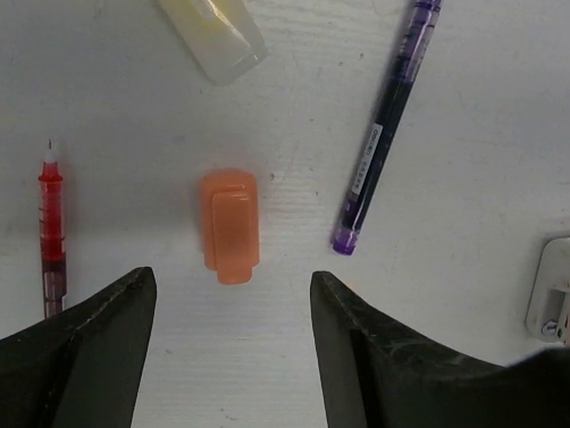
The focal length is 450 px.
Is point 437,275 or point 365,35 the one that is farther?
point 437,275

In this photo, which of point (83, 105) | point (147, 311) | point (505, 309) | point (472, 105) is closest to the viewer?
point (147, 311)

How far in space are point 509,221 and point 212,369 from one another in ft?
0.533

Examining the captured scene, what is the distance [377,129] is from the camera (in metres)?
0.183

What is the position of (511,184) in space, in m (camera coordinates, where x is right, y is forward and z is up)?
(0.105, 0.215, 0.013)

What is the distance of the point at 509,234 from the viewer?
0.227m

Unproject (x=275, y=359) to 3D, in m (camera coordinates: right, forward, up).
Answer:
(-0.005, 0.227, -0.075)

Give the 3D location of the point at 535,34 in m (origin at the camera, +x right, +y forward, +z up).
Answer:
(0.101, 0.190, 0.072)

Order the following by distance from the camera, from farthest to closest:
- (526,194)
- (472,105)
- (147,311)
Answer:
(526,194)
(472,105)
(147,311)

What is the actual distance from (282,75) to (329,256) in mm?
84

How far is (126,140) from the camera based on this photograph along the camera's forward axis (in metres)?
0.170

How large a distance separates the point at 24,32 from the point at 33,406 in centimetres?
13.4

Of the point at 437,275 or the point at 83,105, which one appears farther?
the point at 437,275

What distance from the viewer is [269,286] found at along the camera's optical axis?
20.9 centimetres

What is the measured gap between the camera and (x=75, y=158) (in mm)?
168

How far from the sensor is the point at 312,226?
0.202 m

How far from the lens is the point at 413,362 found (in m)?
0.072

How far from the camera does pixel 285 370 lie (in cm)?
23.1

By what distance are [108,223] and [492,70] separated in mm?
171

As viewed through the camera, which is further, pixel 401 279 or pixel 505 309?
pixel 505 309

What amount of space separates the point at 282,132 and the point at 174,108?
4.4 cm

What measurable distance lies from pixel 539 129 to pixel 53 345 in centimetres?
21.1

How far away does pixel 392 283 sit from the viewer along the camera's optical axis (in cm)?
22.3
